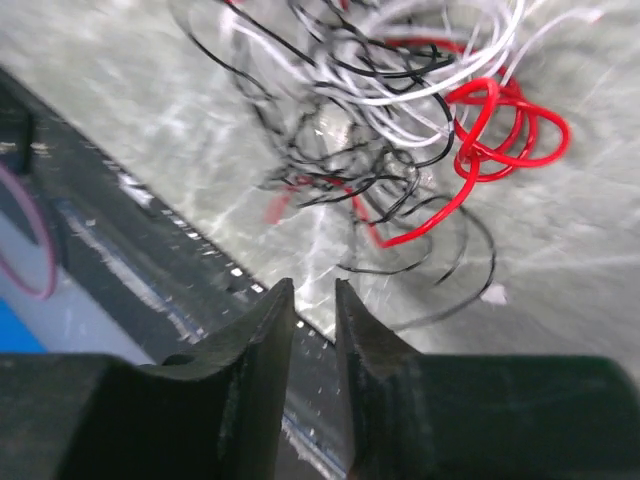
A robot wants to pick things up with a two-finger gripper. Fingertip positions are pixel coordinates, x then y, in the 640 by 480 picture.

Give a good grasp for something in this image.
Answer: [[409, 197], [446, 250]]

